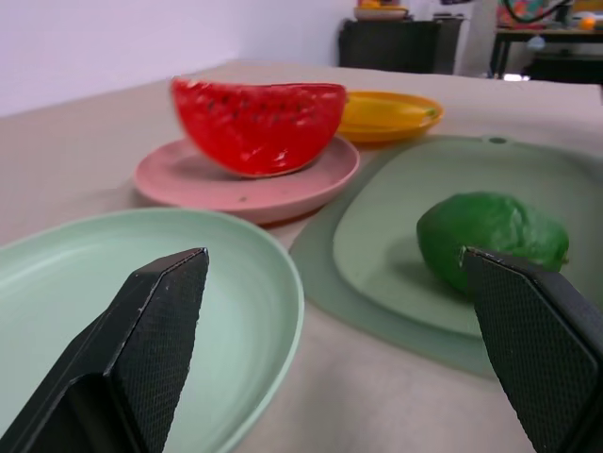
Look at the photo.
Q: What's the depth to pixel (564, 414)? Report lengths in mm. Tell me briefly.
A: Somewhere near 63 millimetres.
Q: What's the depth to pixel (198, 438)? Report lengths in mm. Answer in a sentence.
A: It's roughly 130 millimetres from the lens.
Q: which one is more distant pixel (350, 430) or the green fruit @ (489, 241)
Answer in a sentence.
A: I think the green fruit @ (489, 241).
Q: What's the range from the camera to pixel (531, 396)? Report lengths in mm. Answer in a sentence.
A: The depth is 72 millimetres.
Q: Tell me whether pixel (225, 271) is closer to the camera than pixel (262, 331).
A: No.
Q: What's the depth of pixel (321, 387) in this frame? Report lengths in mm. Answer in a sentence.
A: It's roughly 152 millimetres from the lens.
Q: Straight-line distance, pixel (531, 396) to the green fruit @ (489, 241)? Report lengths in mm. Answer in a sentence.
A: It's about 101 millimetres.
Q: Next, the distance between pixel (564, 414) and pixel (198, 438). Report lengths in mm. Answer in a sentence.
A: It comes to 114 millimetres.
